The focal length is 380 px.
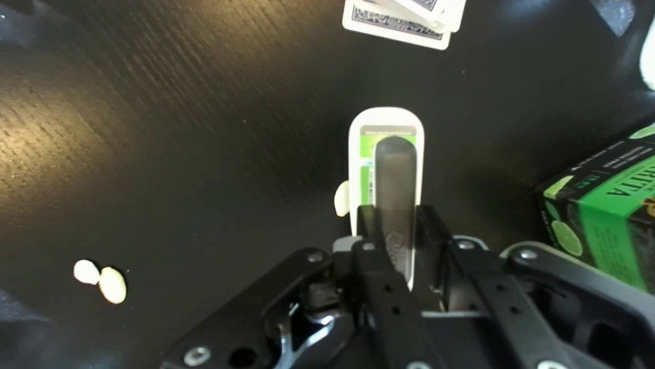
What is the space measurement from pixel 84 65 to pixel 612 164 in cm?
29.0

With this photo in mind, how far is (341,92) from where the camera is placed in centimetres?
21.6

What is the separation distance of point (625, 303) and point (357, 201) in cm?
10.7

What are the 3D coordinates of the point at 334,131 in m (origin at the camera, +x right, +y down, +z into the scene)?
(0.003, -0.033, 0.220)

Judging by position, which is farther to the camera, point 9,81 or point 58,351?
point 58,351

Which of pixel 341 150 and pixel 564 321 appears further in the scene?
pixel 341 150

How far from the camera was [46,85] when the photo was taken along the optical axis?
0.195m

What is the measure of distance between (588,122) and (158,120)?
26.2 cm

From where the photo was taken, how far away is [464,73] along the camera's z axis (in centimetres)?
22.4

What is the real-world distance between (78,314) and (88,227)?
0.054 m

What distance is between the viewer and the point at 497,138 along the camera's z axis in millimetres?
234

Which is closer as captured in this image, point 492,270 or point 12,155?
point 492,270

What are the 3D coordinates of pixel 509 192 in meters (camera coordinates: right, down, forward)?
(0.116, 0.004, 0.243)

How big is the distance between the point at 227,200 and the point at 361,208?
0.094m

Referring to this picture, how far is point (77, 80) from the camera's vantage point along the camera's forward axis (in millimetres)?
196

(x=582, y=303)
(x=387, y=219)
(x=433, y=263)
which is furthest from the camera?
(x=387, y=219)

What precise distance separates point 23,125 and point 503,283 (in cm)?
23.6

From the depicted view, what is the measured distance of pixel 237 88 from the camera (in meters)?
0.208

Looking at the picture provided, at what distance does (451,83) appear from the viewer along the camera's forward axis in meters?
0.224

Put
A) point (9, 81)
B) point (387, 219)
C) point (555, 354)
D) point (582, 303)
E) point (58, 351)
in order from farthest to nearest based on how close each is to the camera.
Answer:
point (58, 351) > point (9, 81) > point (387, 219) > point (582, 303) > point (555, 354)

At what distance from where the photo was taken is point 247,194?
22.0 cm

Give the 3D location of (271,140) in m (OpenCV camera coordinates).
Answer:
(-0.034, -0.027, 0.216)

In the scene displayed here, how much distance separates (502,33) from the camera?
222 millimetres
